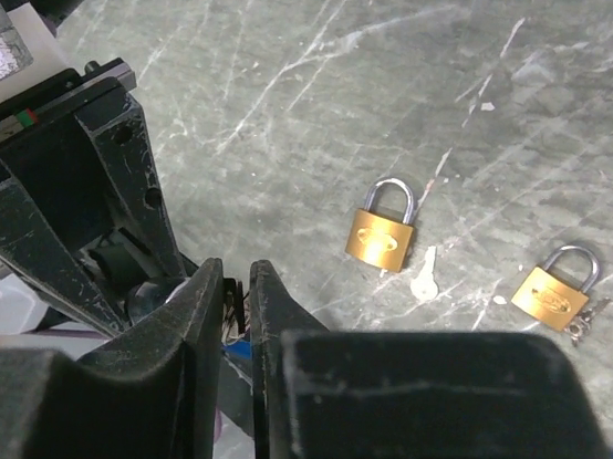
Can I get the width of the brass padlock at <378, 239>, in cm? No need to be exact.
5 centimeters
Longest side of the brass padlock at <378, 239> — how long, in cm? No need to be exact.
7 centimeters
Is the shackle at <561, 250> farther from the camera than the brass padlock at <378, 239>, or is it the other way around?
The brass padlock
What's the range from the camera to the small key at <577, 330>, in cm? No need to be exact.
33 centimeters
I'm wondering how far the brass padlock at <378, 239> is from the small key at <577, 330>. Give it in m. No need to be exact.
0.15 meters
